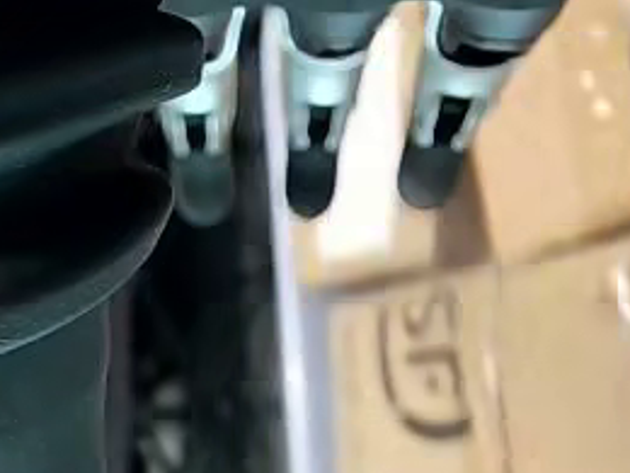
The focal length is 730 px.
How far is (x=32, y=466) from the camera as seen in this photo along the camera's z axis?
0.073 metres

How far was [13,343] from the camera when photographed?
6.1 centimetres

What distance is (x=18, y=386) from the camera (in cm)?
6.9

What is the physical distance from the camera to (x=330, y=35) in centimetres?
13.6
